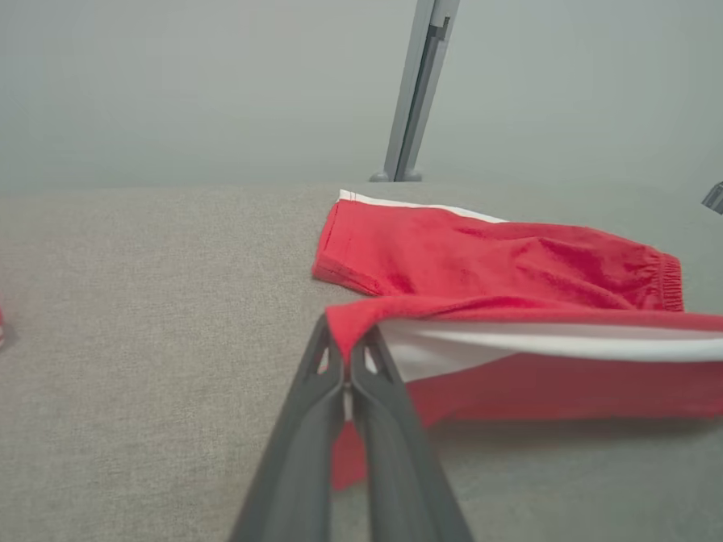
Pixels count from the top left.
point (96, 155) depth value = 0.61 m.
measured depth of point (369, 14) = 0.62 m.
farther one between point (254, 32) and point (126, 500) = Point (254, 32).
range point (96, 155) to point (126, 500) = 0.60 m.
point (194, 504) / point (254, 32) distance = 0.62 m.
point (594, 89) camera depth = 0.83 m.
